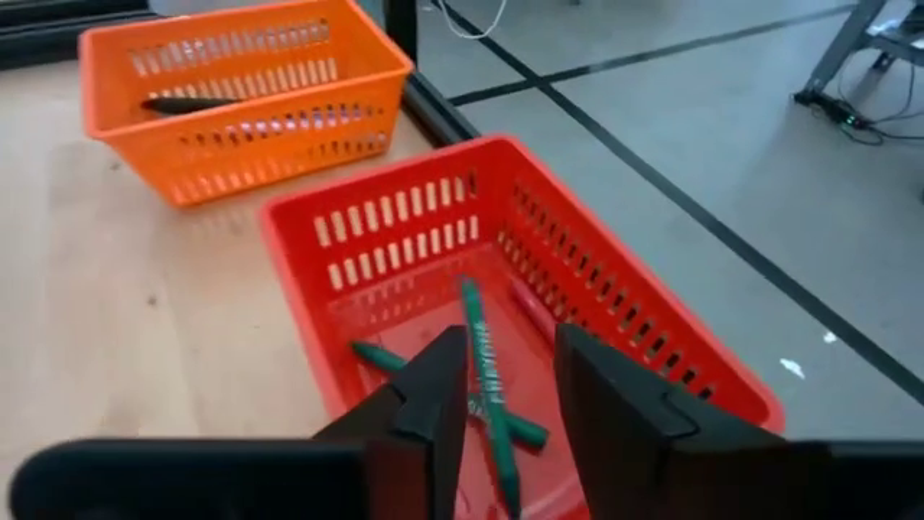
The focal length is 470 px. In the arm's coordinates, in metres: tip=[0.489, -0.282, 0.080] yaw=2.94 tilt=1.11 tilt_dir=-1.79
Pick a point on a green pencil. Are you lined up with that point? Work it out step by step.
Green pencil: at (527, 432)
Going straight down, the gripper lands at: (486, 469)
Error right in the image ~ 0.016 m
Error up in the image ~ 0.011 m
Image right, in the arm's axes = (cos(yaw), sin(yaw)) = (cos(2.94), sin(2.94)) = (-0.980, 0.200)
Image up, in the arm's axes = (-sin(yaw), cos(yaw)) = (-0.200, -0.980)
Move = error right * image right + error up * image up = 0.016 * (-0.980, 0.200) + 0.011 * (-0.200, -0.980) = (-0.018, -0.008) m
Goal = tip + move = (0.489, -0.282) + (-0.018, -0.008) = (0.471, -0.290) m
Distance to move = sqrt((-0.018)**2 + (-0.008)**2) = 0.01970 m
Lined up (within 0.02 m)? 0.01970 < 0.02, so yes
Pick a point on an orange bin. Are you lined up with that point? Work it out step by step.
Orange bin: at (299, 58)
Going straight down, the gripper lands at: (486, 469)
Error right in the image ~ -0.121 m
Error up in the image ~ 0.256 m
Image right, in the arm's axes = (cos(yaw), sin(yaw)) = (cos(2.94), sin(2.94)) = (-0.980, 0.200)
Image up, in the arm's axes = (-sin(yaw), cos(yaw)) = (-0.200, -0.980)
Move = error right * image right + error up * image up = -0.121 * (-0.980, 0.200) + 0.256 * (-0.200, -0.980) = (0.067, -0.275) m
Goal = tip + move = (0.489, -0.282) + (0.067, -0.275) = (0.556, -0.557) m
Distance to move = sqrt(0.067**2 + (-0.275)**2) = 0.283 m
Lined up (within 0.02 m)? 0.283 >= 0.02, so no
